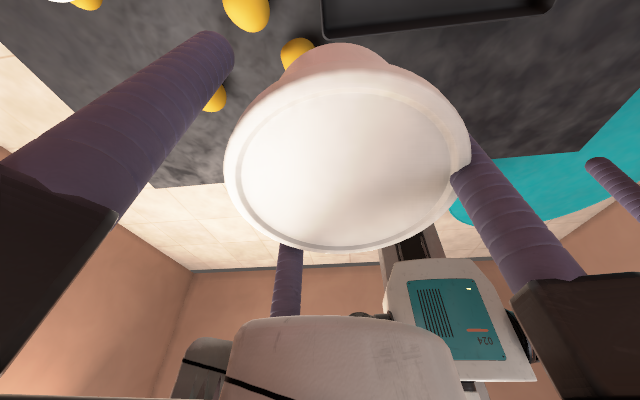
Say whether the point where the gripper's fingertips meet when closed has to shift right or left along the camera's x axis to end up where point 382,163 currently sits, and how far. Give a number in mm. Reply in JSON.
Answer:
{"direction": "right", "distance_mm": 25}

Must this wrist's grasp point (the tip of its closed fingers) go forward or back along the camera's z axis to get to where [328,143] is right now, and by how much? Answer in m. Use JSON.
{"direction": "back", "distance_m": 0.052}

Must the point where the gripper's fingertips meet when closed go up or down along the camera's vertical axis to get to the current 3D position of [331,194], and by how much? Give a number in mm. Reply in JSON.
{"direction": "down", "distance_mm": 32}

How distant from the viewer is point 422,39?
0.333 meters

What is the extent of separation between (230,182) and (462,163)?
94 mm

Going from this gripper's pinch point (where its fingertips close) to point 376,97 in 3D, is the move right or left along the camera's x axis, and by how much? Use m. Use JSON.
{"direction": "right", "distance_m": 0.018}

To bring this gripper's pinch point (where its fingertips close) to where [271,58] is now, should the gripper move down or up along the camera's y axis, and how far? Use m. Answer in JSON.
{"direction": "up", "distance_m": 0.185}

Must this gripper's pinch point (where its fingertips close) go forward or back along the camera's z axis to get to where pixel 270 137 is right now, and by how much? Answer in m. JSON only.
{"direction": "back", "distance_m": 0.054}

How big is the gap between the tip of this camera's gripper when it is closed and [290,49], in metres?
0.247

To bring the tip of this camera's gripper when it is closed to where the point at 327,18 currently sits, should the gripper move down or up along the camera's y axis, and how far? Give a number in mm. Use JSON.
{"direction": "up", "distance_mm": 214}

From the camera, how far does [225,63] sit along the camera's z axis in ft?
0.287

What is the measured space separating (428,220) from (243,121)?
96mm

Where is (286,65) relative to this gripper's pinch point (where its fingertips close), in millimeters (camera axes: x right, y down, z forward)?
(-47, -155, 185)

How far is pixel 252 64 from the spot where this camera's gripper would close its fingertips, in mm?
306

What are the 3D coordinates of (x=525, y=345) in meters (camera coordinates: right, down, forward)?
(0.504, 0.357, 0.559)

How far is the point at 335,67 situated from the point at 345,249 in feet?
0.324

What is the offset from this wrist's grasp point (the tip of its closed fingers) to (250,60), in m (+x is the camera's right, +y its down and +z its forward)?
(-0.108, -0.183, 0.220)

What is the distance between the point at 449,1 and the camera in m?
0.297

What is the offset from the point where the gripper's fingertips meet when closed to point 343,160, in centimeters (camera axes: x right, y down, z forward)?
(1.0, 1.9, -4.7)

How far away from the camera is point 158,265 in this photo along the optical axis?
2252mm
